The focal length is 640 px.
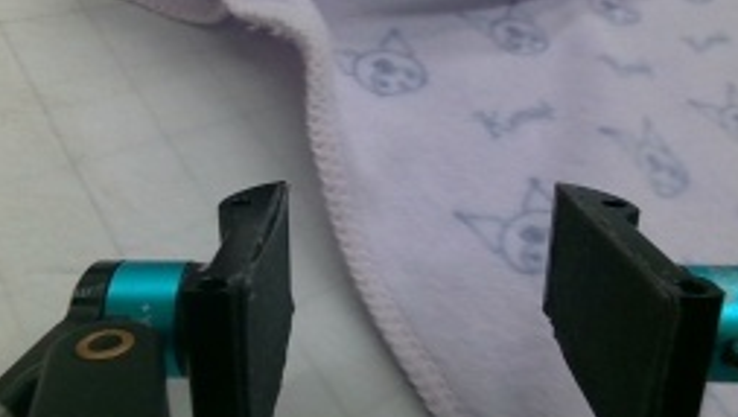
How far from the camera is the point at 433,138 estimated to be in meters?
0.160

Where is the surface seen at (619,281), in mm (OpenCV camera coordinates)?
(32, 9, 81)

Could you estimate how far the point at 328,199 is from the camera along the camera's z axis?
122mm

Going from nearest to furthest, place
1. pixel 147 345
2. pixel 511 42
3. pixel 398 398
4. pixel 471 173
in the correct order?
pixel 147 345, pixel 398 398, pixel 471 173, pixel 511 42

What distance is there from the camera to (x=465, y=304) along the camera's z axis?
0.422ft

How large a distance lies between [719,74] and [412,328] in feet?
0.536

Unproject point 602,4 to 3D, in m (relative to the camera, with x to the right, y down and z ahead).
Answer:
(0.084, -0.073, 0.227)

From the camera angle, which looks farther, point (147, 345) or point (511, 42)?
point (511, 42)

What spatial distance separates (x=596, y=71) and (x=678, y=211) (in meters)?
0.054

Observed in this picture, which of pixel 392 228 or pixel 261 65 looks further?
pixel 261 65

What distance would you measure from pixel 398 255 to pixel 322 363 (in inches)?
0.97

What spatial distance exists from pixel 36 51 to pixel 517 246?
117 millimetres

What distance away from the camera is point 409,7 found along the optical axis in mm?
185

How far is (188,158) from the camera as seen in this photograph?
5.36 inches

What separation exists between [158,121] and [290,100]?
32mm

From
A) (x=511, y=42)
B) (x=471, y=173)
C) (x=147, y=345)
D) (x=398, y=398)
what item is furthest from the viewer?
(x=511, y=42)

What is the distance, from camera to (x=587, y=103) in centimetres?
18.7

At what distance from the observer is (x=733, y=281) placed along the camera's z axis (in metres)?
0.078

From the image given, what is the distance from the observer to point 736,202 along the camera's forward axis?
0.587ft

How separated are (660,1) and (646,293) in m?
0.206

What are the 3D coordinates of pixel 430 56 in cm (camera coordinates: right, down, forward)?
(1.7, -4.3, 18.0)

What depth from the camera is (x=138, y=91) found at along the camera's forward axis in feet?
0.474

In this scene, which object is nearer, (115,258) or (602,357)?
(602,357)
